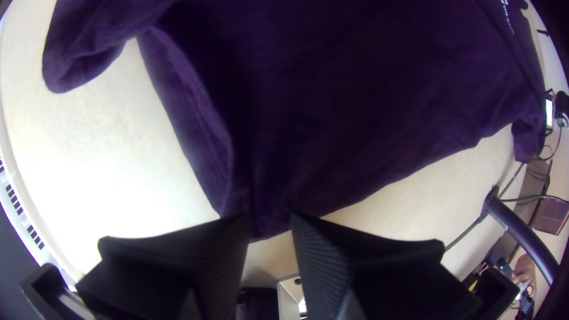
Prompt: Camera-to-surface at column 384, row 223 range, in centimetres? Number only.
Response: 15.1

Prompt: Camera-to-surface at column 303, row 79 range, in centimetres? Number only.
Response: 10.7

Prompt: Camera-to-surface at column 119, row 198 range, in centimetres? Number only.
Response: 13.1

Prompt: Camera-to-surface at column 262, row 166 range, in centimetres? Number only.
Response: 12.3

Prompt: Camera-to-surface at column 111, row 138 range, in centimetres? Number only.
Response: 11.2

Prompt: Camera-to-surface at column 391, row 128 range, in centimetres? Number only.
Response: 11.7

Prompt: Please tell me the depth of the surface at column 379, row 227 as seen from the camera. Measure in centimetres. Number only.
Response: 15.3

